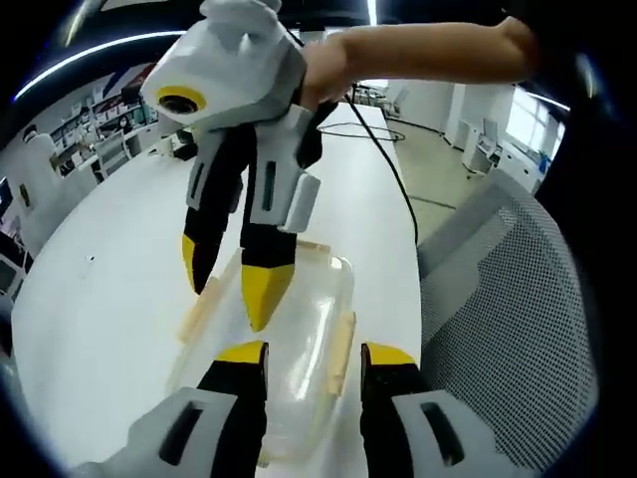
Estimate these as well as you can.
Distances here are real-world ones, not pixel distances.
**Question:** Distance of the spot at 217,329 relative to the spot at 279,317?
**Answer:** 7.0 centimeters

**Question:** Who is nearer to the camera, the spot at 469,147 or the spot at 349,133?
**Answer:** the spot at 349,133

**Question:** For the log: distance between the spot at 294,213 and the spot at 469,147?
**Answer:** 370.7 centimeters

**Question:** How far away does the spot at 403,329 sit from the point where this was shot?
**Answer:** 20.4 centimeters

